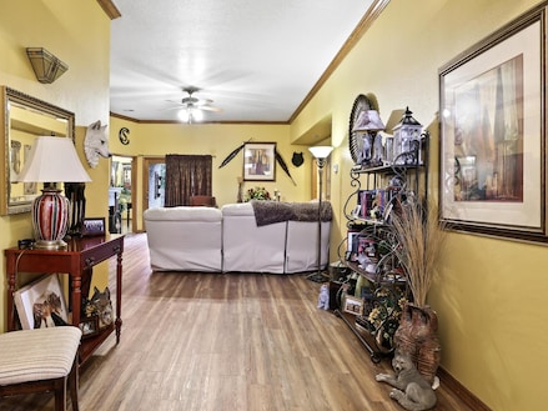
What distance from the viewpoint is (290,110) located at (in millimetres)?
7372

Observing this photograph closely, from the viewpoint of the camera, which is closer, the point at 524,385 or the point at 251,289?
the point at 524,385

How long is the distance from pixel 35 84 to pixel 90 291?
5.37 ft

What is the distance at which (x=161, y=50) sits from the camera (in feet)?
13.3

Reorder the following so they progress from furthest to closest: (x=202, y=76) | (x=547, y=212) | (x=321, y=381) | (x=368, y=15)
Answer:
(x=202, y=76) → (x=368, y=15) → (x=321, y=381) → (x=547, y=212)

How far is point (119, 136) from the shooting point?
7.74 meters

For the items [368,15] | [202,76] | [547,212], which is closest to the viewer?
[547,212]

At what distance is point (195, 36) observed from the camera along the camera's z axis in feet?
12.2

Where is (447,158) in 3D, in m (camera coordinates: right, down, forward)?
(1.02, -0.28, 2.21)

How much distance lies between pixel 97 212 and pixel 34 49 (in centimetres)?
144

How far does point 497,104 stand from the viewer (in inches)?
72.3

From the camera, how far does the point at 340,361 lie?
8.32 ft

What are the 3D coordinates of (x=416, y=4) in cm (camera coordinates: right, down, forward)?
(100, -143, 261)

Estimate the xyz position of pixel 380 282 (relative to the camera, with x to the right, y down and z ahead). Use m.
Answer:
(0.70, 0.51, 2.48)

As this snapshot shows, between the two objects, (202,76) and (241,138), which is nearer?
(202,76)

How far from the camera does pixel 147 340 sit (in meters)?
2.71

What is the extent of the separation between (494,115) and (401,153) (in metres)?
0.61

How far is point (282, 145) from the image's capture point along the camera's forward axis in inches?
342

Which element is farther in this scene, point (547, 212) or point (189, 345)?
point (189, 345)

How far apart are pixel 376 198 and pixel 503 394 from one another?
1.41m

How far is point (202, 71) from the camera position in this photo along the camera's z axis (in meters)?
4.84

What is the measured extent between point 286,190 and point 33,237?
22.4 ft

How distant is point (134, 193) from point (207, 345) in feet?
21.3
